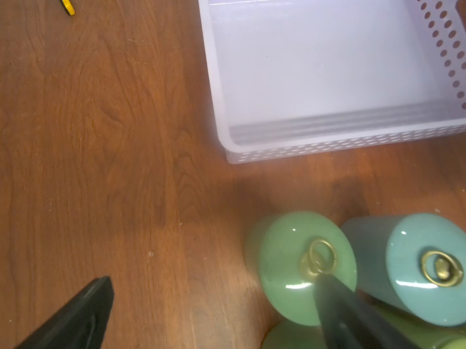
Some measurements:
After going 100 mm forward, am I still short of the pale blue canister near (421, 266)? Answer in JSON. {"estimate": false}
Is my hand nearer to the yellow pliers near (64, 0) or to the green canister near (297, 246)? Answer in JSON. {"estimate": "green canister"}
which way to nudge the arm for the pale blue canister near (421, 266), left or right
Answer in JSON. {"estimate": "right"}
